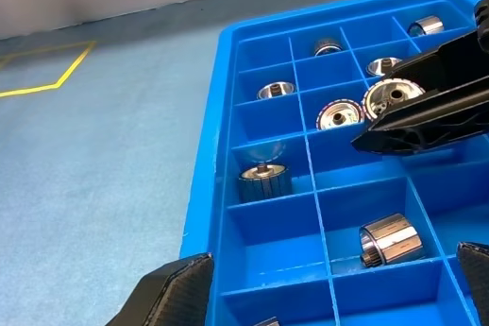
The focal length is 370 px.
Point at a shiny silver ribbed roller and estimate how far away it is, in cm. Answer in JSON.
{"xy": [390, 240], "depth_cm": 17.6}
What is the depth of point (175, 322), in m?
0.075
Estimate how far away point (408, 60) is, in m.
0.226
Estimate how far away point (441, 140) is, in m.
0.188
